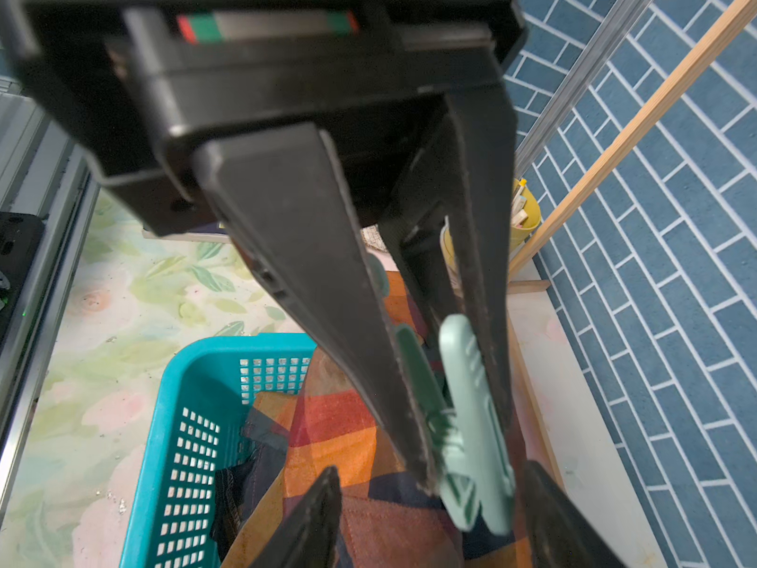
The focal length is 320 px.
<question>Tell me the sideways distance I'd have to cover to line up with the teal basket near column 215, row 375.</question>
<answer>Probably 18.7 cm to the left.</answer>
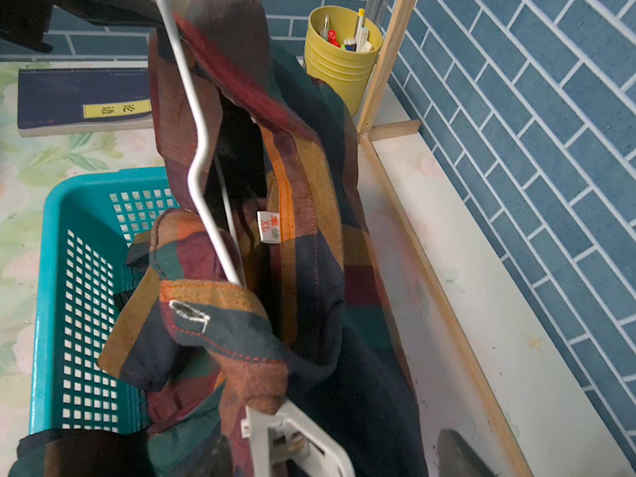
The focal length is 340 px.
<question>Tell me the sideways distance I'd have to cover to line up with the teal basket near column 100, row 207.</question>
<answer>Probably 24.8 cm to the left.</answer>
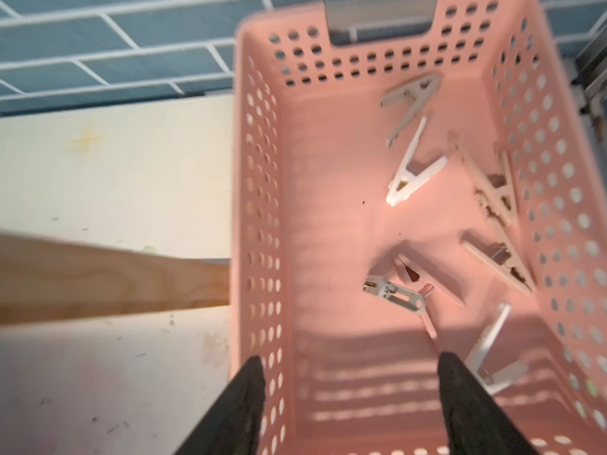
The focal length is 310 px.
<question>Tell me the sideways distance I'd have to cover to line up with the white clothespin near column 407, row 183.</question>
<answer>Probably 5.1 cm to the right.</answer>
